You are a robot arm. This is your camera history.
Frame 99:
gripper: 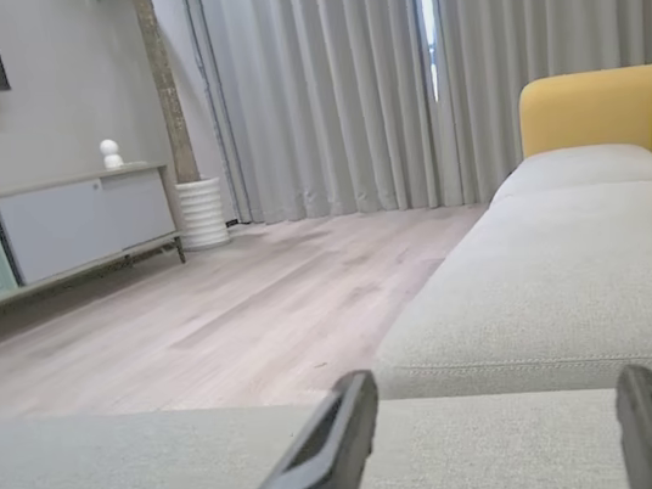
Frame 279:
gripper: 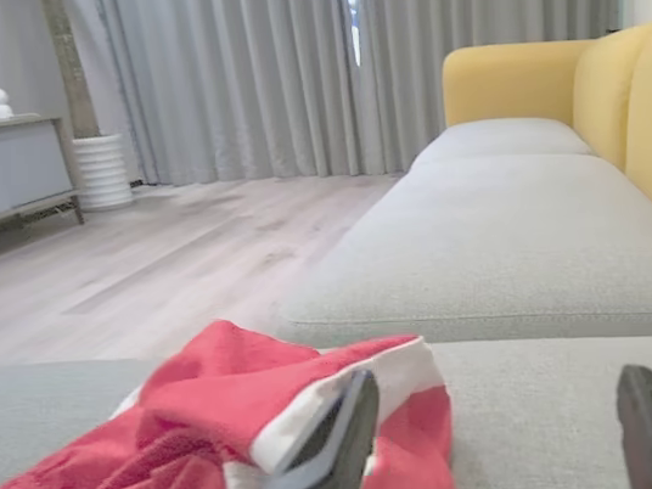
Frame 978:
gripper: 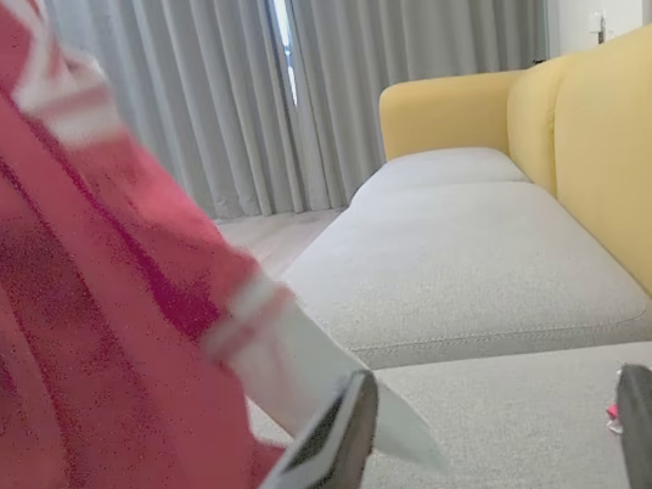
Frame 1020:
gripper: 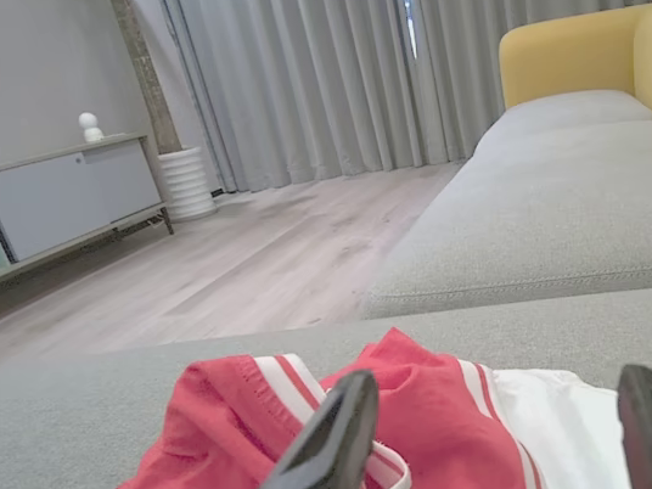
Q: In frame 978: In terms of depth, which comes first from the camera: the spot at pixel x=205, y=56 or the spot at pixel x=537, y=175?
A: The spot at pixel x=537, y=175.
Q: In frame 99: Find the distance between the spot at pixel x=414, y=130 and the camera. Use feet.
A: Approximately 12.6 feet.
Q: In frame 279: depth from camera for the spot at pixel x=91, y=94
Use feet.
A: Approximately 12.9 feet.
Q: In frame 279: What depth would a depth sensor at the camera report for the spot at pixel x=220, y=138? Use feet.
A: Approximately 13.6 feet.
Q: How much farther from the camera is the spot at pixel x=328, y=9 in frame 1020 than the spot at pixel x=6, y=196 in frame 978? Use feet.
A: 12.0 feet.
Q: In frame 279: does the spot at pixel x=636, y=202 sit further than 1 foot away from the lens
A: Yes.
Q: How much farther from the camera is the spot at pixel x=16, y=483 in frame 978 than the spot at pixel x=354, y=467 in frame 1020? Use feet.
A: 0.5 feet.
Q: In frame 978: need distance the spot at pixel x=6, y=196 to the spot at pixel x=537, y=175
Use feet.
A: Approximately 5.7 feet.
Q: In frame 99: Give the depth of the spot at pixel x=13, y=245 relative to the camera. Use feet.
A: Approximately 8.1 feet.
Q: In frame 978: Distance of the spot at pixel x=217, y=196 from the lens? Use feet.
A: Approximately 13.4 feet.
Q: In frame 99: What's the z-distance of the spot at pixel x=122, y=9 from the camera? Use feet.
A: Approximately 12.2 feet.
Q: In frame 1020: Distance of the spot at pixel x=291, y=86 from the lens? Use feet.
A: Approximately 13.4 feet.
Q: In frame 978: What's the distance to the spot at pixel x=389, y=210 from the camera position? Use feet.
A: Approximately 4.3 feet.
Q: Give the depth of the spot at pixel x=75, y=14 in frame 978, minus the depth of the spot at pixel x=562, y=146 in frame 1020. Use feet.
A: 9.3 feet.
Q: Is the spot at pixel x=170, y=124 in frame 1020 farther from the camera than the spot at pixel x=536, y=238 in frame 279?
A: Yes.
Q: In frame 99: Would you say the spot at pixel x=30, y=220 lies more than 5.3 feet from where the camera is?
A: Yes.
